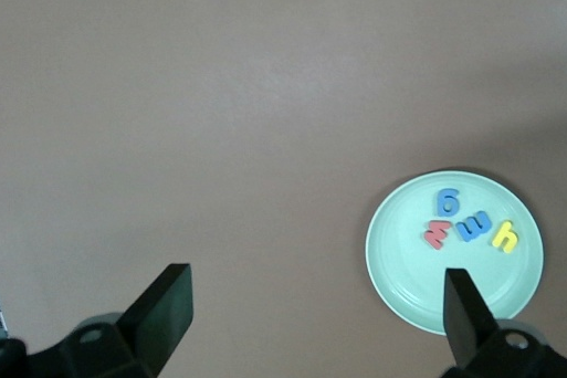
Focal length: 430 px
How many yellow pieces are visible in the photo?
One
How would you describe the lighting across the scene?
The lighting is soft and somewhat dim, with faint shadows around the plate.
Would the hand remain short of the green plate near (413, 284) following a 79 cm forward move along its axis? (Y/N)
N
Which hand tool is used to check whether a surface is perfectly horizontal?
A spirit level
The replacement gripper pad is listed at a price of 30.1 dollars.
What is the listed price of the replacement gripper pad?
30.1 dollars
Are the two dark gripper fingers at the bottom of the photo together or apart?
Apart
